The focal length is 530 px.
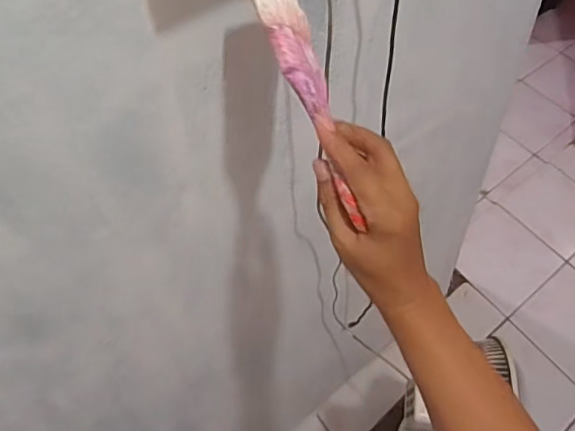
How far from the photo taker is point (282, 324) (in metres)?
0.95

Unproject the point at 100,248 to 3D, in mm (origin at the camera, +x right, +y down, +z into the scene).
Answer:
(-177, 28, 552)

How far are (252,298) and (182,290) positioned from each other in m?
0.15

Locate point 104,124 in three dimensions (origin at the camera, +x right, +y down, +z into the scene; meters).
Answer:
(-0.145, -0.076, 0.448)

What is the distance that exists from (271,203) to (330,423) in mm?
1009

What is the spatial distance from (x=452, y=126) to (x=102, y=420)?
69.4 centimetres

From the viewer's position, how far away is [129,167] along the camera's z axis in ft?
1.64

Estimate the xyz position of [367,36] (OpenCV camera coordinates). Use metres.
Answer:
(0.092, -0.206, 0.576)

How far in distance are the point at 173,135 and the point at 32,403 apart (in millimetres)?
368

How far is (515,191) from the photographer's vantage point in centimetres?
194.2

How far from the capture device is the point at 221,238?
66.8 cm

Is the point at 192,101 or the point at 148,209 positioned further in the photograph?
the point at 148,209

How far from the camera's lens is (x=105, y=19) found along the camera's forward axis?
387mm

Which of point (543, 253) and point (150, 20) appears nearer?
point (150, 20)

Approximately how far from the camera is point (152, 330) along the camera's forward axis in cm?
72.5

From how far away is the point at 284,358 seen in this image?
107.2 centimetres

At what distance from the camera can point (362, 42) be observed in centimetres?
57.7

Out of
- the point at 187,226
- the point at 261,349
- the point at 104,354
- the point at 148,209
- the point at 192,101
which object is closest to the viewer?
the point at 192,101

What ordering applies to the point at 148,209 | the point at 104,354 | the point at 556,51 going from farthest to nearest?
the point at 556,51 > the point at 104,354 > the point at 148,209

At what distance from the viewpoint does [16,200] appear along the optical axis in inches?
17.77

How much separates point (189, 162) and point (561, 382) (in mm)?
1365

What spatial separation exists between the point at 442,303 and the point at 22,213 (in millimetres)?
351

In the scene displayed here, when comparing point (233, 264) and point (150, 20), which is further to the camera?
point (233, 264)
